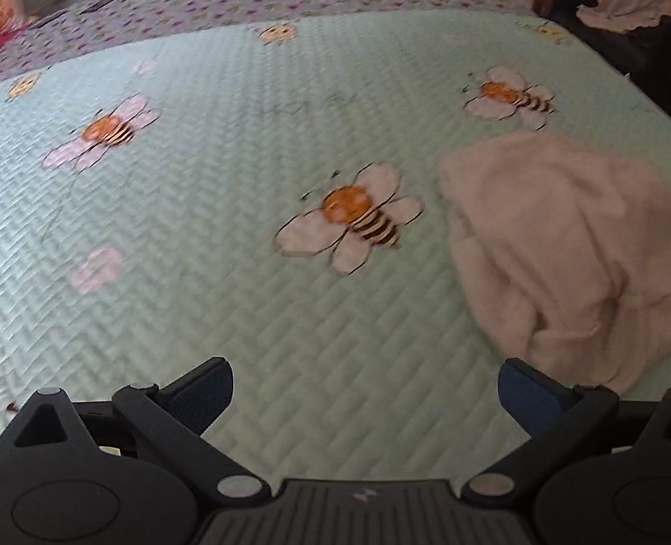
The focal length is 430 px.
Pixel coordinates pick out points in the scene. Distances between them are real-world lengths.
Prompt: Distance between the spot at pixel x=218, y=279 and the spot at pixel x=92, y=193 please
Response: Approximately 8.6 in.

Prompt: If you stretched a string from the spot at pixel x=601, y=425 straight to the spot at pixel x=518, y=174, how long would it be?
Response: Estimated: 11.8 in.

Prompt: How far would I have to move to get from the spot at pixel x=104, y=64 to the spot at pixel x=504, y=121 in a straight line?
Response: ~29.2 in

Prompt: Please tell me the depth of the spot at pixel x=504, y=121 as seen from the camera.
Response: That's 19.6 in.

Prompt: How much extra distance from the camera does the spot at pixel x=530, y=124 have compared with the spot at pixel x=218, y=279?
Response: By about 5.8 in.

Prompt: Of the two, the spot at pixel x=601, y=425 and the spot at pixel x=518, y=174, which is closest to the camera?
Response: The nearer one is the spot at pixel x=601, y=425.

Prompt: I want to know how far the spot at pixel x=104, y=64 is from the camera.
Response: The depth is 27.3 in.

Prompt: What depth does the camera see the spot at pixel x=92, y=193 at?
Response: Its depth is about 16.8 in.

